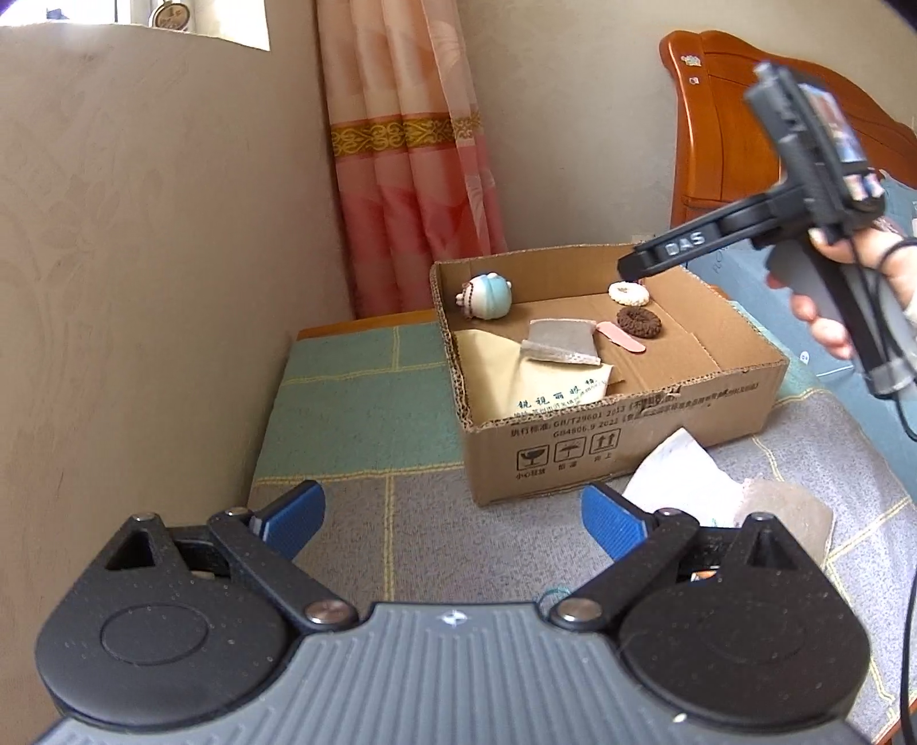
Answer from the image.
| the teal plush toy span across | 5.5 centimeters |
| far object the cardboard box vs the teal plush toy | The teal plush toy |
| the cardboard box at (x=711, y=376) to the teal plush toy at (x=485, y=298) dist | 23.0 centimeters |
